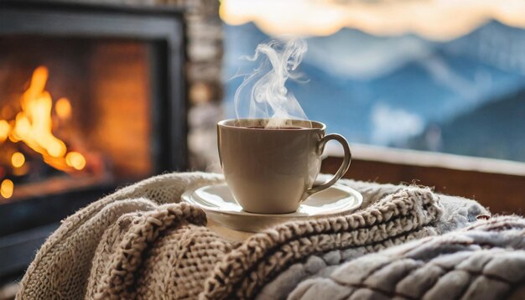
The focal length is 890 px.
the mug handle depth from viewpoint:
73.9cm.
the white saucer range from camera:
69.0cm.
measured depth of pixel (276, 75):
80.0cm.
pixel (128, 247) camera depth:
61.9cm.
distance camera to pixel (106, 214):
68.8cm.
pixel (281, 121) z-depth:
76.2cm.
